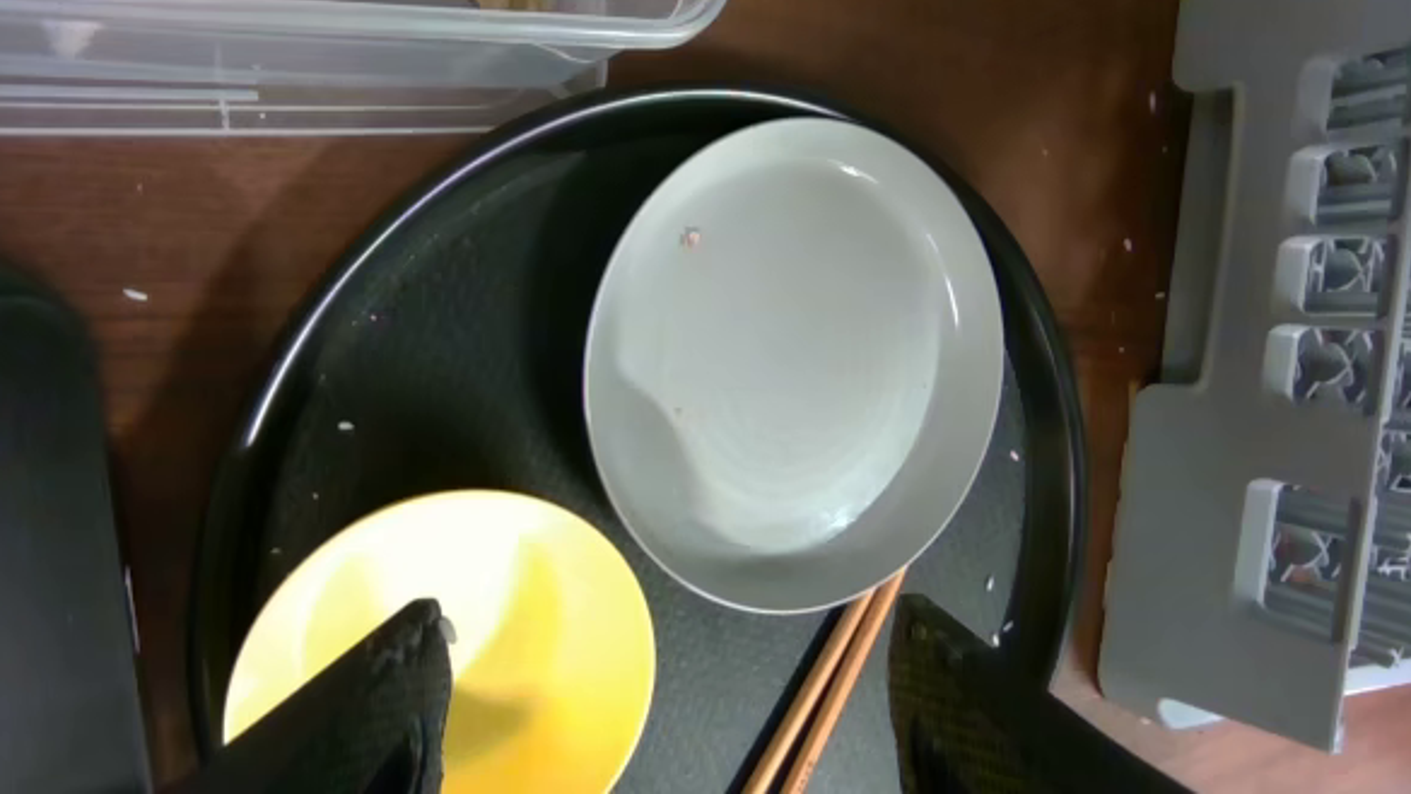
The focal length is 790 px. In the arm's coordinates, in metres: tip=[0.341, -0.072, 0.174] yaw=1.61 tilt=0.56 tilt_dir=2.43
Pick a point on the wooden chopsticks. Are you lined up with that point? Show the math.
Wooden chopsticks: pixel (830, 698)
Where the gripper would land: (453, 431)
Gap right in the picture ≈ 0.154 m
Gap up in the picture ≈ -0.122 m
Picture right, in the arm's axes = (cos(yaw), sin(yaw)) = (cos(1.61), sin(1.61)) = (-0.039, 0.999)
Picture up, in the arm's axes = (-sin(yaw), cos(yaw)) = (-0.999, -0.039)
Move = gap right × picture right + gap up × picture up = 0.154 × (-0.039, 0.999) + (-0.122) × (-0.999, -0.039) = (0.116, 0.159) m
Target = tip + move = (0.341, -0.072) + (0.116, 0.159) = (0.457, 0.087) m
Length of the move = √(0.116² + 0.159²) = 0.197 m
Lined up (within 0.02 m)? 0.197 ≥ 0.02, so no
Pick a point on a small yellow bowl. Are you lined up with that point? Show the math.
Small yellow bowl: pixel (464, 621)
Where the gripper would land: (453, 431)
Gap right in the picture ≈ 0.002 m
Gap up in the picture ≈ -0.065 m
Picture right, in the arm's axes = (cos(yaw), sin(yaw)) = (cos(1.61), sin(1.61)) = (-0.039, 0.999)
Picture up, in the arm's axes = (-sin(yaw), cos(yaw)) = (-0.999, -0.039)
Move = gap right × picture right + gap up × picture up = 0.002 × (-0.039, 0.999) + (-0.065) × (-0.999, -0.039) = (0.065, 0.005) m
Target = tip + move = (0.341, -0.072) + (0.065, 0.005) = (0.406, -0.067) m
Length of the move = √(0.065² + 0.005²) = 0.065 m
Lined up (within 0.02 m)? 0.065 ≥ 0.02, so no
